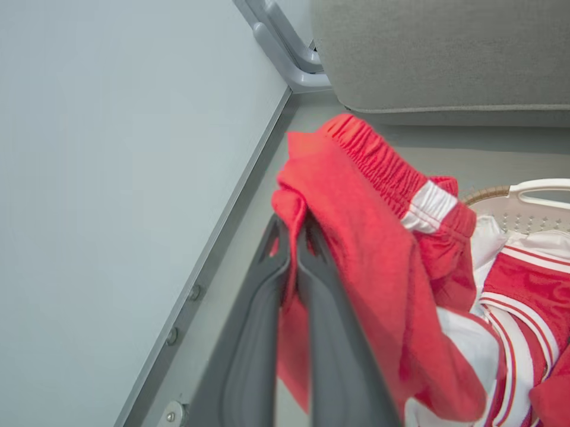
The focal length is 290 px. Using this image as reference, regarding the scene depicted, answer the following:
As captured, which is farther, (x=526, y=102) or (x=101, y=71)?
(x=101, y=71)

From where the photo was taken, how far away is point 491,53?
0.31 m

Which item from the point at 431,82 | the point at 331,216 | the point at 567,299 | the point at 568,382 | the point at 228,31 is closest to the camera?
the point at 331,216

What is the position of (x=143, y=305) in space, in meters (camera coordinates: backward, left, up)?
(-0.512, 0.248, -0.162)

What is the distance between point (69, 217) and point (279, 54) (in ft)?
1.71

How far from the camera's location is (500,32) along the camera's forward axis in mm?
290

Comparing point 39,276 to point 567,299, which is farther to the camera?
point 39,276

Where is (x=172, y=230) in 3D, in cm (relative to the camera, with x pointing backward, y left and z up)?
(-53.3, 20.5, -3.2)

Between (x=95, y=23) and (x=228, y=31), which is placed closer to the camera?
(x=95, y=23)

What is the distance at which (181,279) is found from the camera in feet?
1.85

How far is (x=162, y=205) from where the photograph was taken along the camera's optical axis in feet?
1.67

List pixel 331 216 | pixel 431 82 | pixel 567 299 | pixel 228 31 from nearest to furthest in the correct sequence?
1. pixel 331 216
2. pixel 567 299
3. pixel 431 82
4. pixel 228 31

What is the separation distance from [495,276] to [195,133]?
51.0 cm

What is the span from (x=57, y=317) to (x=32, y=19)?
0.40 meters

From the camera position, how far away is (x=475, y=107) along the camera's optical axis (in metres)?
0.39

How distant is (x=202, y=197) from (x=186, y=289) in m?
0.18

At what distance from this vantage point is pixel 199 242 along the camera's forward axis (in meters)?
0.58

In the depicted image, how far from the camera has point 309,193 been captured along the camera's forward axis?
3.98 inches

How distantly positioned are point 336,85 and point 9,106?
453 mm

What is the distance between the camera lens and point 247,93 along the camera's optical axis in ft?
2.01

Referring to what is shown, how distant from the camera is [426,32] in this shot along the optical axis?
326 mm

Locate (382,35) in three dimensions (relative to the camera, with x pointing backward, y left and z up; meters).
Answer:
(-0.355, -0.123, 0.224)

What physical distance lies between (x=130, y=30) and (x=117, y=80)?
0.08 meters
